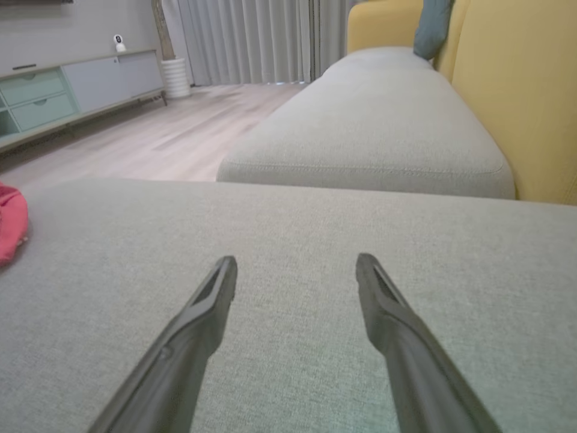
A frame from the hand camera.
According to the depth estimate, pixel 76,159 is 1.8 m from the camera.
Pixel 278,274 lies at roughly 0.2 m from the camera.
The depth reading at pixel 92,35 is 2.6 m.
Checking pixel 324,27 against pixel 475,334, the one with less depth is pixel 475,334.
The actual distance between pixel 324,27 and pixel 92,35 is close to 2.3 m.
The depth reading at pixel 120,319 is 0.2 m.
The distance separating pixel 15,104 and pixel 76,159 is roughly 0.5 m.
